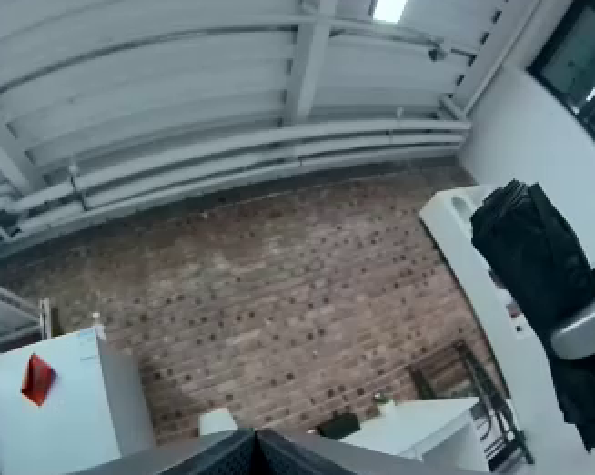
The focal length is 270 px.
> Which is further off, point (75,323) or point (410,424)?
That would be point (75,323).
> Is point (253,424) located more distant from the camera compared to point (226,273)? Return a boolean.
false
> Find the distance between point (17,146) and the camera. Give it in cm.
Approximately 118 centimeters.
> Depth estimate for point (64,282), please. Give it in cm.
Depth: 137 centimeters.
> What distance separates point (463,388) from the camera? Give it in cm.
Roughly 154 centimeters.
